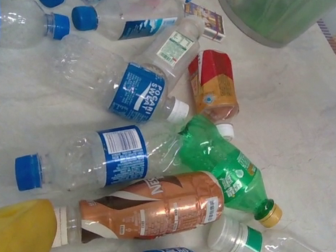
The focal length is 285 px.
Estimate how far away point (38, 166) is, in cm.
24.3
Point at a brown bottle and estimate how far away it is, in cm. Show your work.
Position in the image: (146, 207)
Edges: (132, 184), (141, 238)
Size in the image = sqrt((141 - 132)^2 + (238 - 184)^2) = 55 px
Real size ≈ 4.8 cm
Depth = focal length * real size / size in the image = 285 * 4.8 / 55 = 24.9 cm
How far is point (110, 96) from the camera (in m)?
0.309
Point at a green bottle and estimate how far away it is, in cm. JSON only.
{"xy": [220, 165], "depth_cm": 32.2}
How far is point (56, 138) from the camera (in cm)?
30.0
